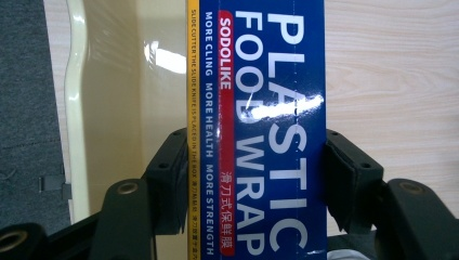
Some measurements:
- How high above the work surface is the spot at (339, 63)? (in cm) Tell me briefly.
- It's 0.0 centimeters up.
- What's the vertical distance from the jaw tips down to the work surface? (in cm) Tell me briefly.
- I'd estimate 21.3 centimeters.
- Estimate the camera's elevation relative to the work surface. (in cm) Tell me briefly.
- The camera is at 32.1 centimeters.
